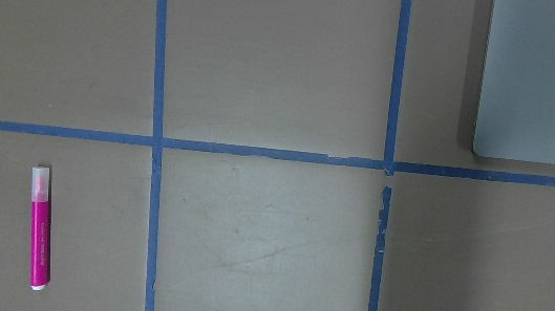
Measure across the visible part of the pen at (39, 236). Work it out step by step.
Actual span ≈ 13.3 cm
Edge pixels: (39, 289), (41, 167)
Span in pixels = √((41 - 39)² + (289 - 167)²) = 122 px
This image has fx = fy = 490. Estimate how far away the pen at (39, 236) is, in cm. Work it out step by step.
Distance = focal length · actual span / span in pixels = 490 · 13.3 / 122 = 53.4 cm
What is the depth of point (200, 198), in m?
0.514
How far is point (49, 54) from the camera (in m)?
0.496
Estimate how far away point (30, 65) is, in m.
0.498
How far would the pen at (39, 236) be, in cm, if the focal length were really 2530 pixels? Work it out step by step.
Distance = focal length · actual span / span in pixels = 2530 · 13.3 / 122 = 275.8 cm
